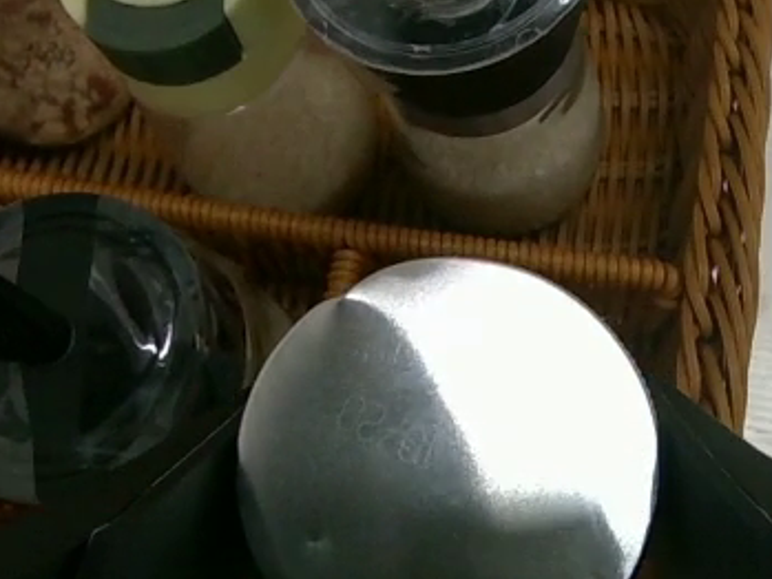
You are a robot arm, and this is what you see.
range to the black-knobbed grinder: 153 millimetres
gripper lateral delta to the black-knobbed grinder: left 74 millimetres
